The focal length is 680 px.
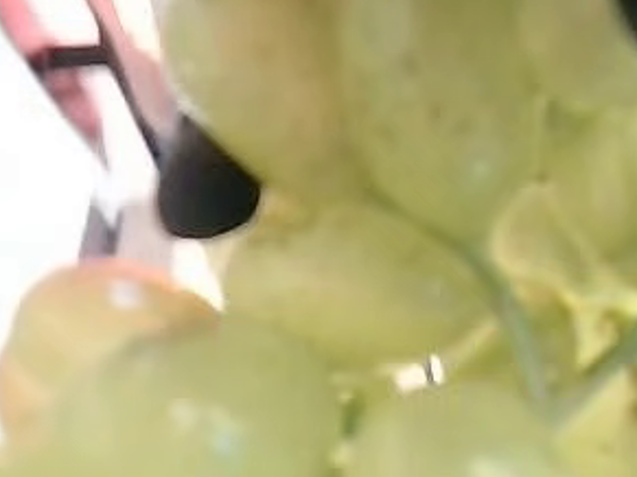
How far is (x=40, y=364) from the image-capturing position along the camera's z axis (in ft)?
0.267

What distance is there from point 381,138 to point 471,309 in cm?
2.2

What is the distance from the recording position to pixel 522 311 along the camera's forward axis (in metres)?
0.079

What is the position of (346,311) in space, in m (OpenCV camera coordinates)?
(0.003, 0.008, 0.073)

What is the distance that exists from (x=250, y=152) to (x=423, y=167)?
1.9 centimetres

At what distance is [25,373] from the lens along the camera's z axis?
0.082 meters

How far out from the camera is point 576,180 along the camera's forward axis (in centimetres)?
7.3

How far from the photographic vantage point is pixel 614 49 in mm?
60

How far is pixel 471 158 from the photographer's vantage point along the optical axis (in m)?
0.068

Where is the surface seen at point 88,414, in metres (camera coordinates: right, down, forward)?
(-0.021, 0.017, 0.066)

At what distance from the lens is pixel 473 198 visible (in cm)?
7.1

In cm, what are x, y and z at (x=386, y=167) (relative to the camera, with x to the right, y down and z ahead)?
(0.7, -0.7, 7.1)

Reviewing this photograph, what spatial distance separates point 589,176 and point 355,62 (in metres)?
0.028

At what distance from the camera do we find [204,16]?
7.1 cm

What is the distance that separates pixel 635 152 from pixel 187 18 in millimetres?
47

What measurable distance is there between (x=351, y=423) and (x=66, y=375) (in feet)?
0.104

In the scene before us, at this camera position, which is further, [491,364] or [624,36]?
[491,364]

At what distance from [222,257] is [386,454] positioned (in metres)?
0.034

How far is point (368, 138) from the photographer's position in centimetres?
7.0
